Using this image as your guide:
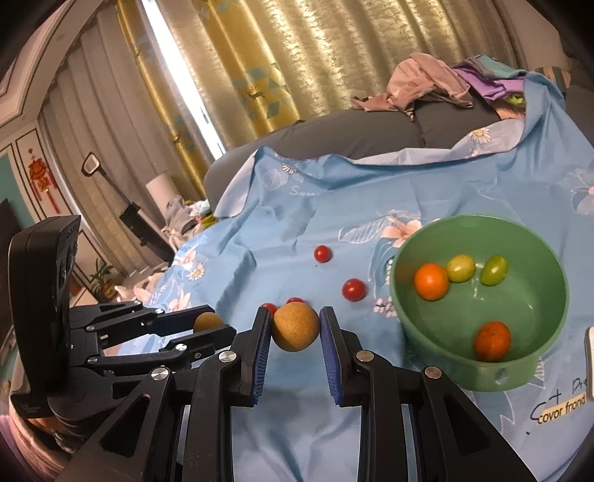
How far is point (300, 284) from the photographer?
0.376m

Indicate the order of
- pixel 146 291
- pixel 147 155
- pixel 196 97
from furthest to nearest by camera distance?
pixel 147 155 > pixel 196 97 > pixel 146 291

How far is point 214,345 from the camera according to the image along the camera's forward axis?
5.77 inches

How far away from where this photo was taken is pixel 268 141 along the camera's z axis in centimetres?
68.0

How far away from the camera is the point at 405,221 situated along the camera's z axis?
36.5 centimetres

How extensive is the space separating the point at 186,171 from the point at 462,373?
1.489 meters

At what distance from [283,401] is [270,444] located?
51mm

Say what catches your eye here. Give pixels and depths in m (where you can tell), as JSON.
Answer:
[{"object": "bowl", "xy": [520, 308]}, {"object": "tan round fruit", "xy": [296, 328], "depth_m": 0.105}]

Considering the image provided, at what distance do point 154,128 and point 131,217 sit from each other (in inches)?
22.95

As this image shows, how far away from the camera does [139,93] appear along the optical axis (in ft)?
2.931

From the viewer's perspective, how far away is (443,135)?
456 millimetres

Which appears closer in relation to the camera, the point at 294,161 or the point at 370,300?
the point at 370,300

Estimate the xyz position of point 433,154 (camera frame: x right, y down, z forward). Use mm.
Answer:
(350, -253, 464)

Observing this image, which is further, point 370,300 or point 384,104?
point 384,104

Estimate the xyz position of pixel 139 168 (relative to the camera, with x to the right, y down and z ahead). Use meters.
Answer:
(-1.052, -0.581, 1.198)

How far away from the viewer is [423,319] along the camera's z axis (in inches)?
9.02

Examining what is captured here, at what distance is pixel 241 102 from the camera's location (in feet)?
3.161

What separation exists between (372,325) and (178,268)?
0.506 meters
